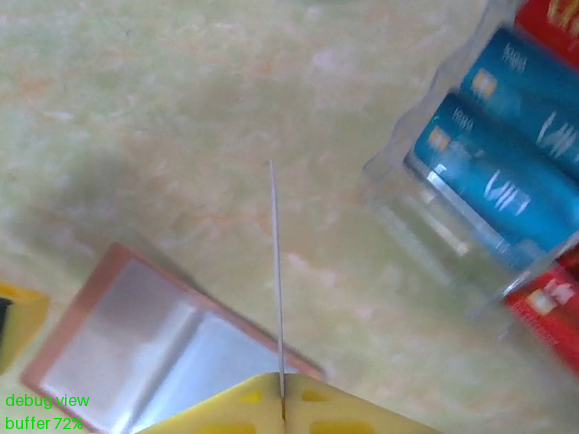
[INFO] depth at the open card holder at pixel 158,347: 26.4 cm
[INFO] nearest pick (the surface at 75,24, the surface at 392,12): the surface at 392,12
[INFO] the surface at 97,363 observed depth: 26.9 cm
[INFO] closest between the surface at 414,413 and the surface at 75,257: the surface at 414,413
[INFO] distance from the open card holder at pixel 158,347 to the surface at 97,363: 4.4 cm
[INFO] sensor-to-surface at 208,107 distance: 31.8 cm
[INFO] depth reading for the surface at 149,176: 30.8 cm
